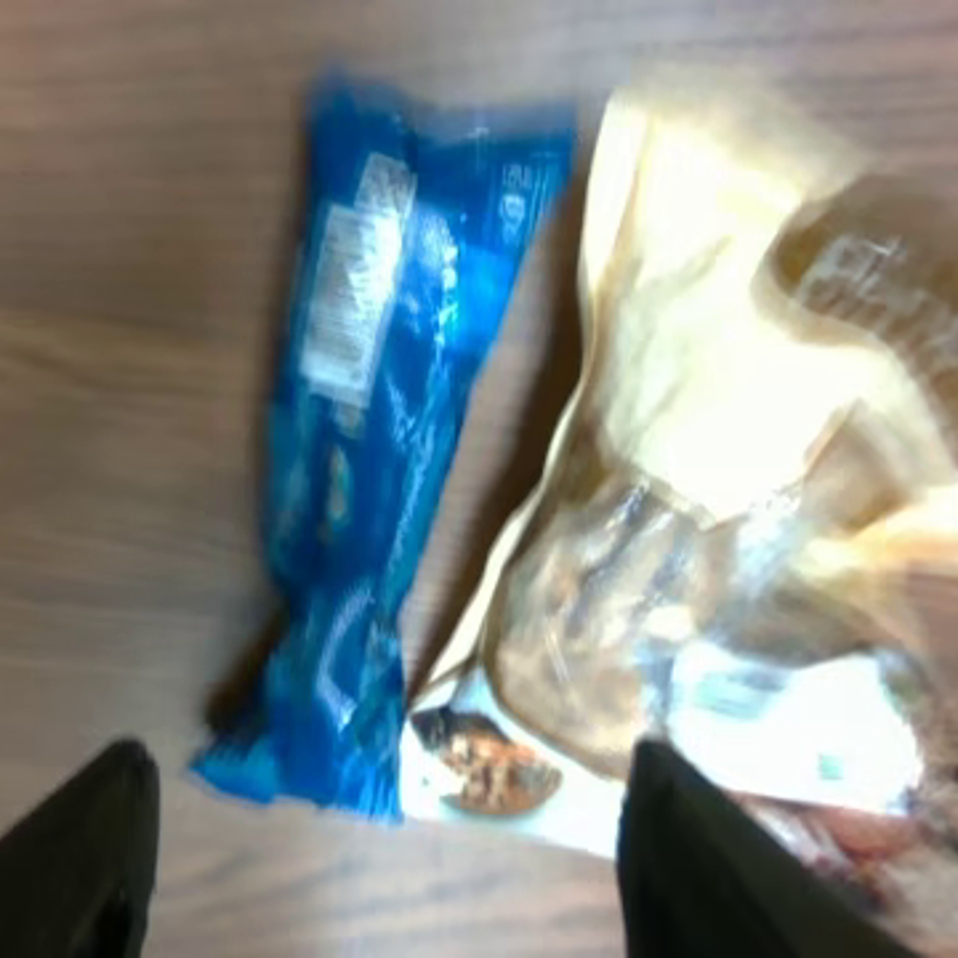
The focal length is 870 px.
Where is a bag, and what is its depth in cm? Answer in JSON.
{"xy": [437, 182], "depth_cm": 17.5}
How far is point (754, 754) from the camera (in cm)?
21.2
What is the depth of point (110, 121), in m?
0.199
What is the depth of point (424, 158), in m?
0.177
